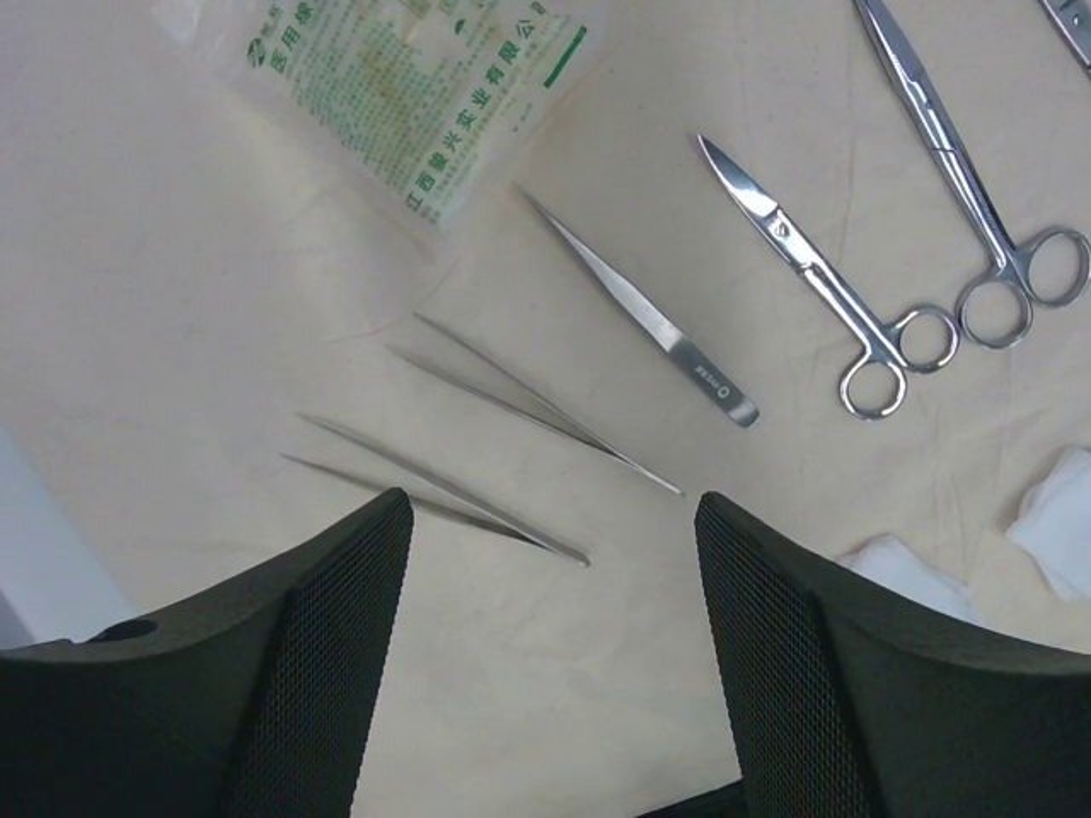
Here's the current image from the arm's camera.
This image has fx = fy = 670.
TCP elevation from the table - 11.6 cm.
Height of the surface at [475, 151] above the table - 3.0 cm.
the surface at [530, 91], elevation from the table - 3.1 cm.
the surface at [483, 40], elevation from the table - 3.3 cm.
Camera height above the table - 25.1 cm.
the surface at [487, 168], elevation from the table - 2.5 cm.
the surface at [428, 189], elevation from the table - 2.7 cm.
